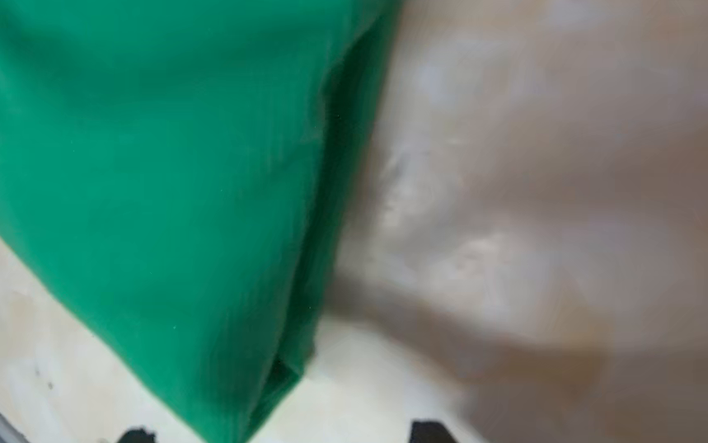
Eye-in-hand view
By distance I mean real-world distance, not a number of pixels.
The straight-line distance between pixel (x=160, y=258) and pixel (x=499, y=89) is 2.7 inches.
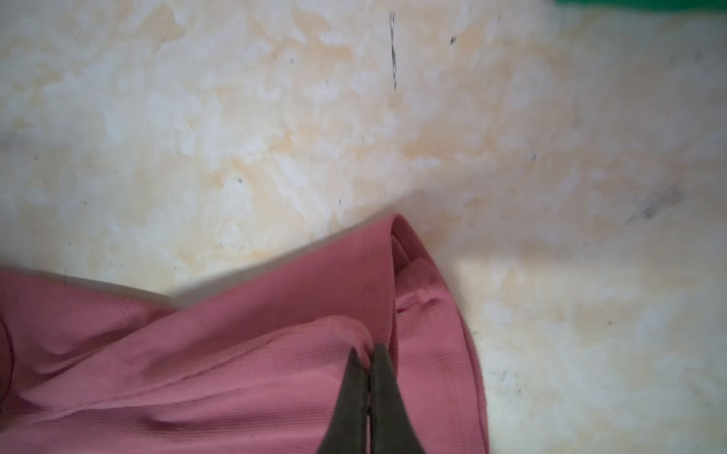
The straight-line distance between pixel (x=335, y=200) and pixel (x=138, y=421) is 7.9 inches.
